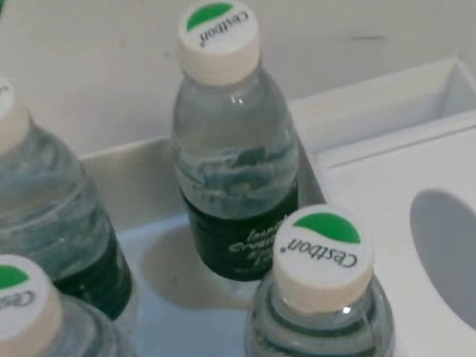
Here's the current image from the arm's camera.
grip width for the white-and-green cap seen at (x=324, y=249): 3 cm
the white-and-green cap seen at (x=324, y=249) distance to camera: 21 cm
